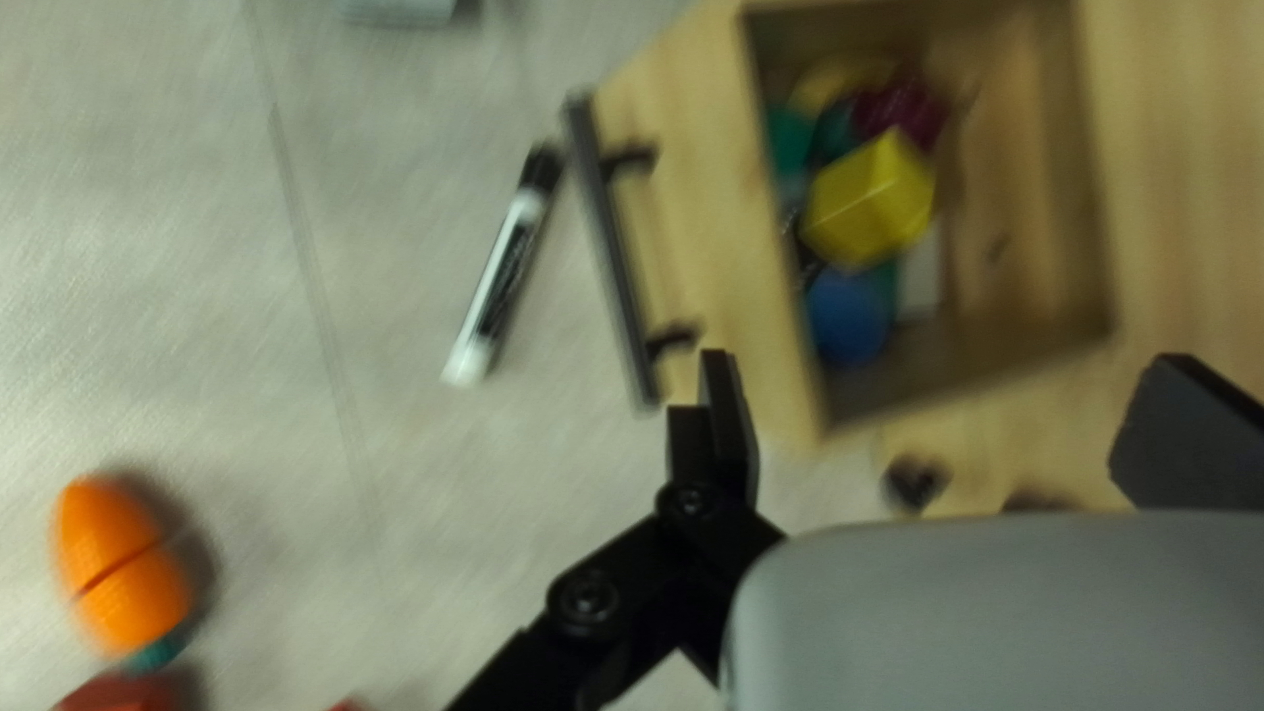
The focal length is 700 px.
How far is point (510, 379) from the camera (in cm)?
34.8
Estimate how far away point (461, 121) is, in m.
0.329
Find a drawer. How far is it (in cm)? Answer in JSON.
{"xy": [704, 253], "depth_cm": 25.6}
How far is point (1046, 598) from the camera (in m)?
0.071
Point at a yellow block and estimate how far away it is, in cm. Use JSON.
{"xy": [871, 198], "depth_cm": 30.6}
